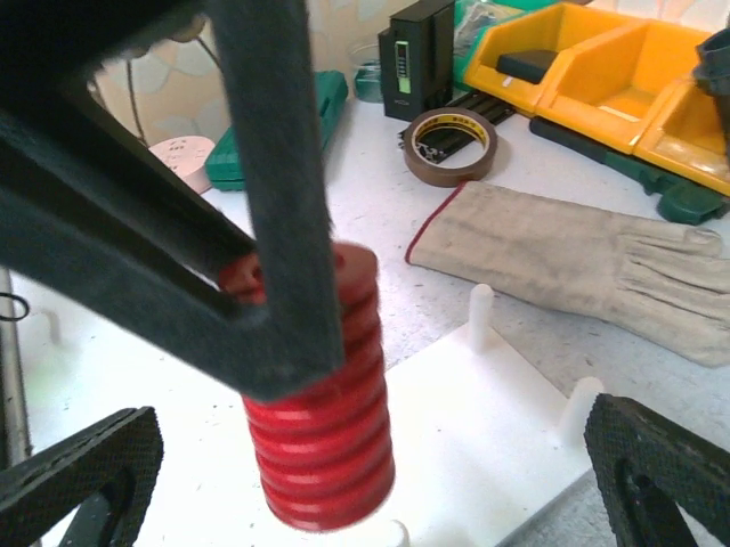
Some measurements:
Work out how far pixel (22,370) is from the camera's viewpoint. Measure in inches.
14 in

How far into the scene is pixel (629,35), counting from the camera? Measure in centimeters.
49 cm

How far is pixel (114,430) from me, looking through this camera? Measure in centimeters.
8 cm

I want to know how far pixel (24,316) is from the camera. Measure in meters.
0.39 m

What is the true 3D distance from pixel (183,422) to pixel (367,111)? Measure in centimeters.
45 cm

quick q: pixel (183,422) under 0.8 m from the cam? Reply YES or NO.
YES

